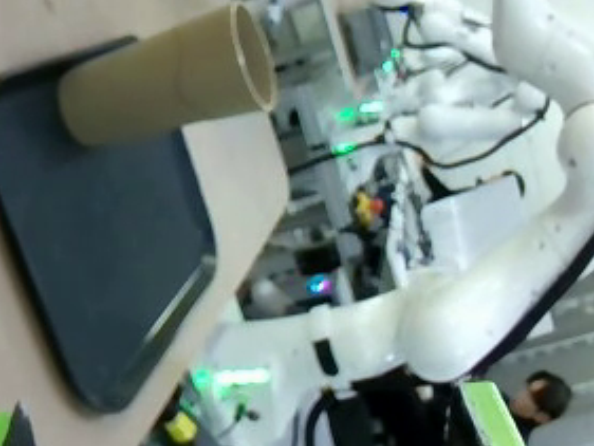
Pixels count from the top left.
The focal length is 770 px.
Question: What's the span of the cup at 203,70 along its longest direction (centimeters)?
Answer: 17.2

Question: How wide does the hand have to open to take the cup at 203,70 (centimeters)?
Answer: 7.1

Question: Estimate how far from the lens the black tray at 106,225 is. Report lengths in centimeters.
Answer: 63.6

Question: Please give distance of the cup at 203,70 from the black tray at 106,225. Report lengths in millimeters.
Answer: 165

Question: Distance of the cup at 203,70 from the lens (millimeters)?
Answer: 556

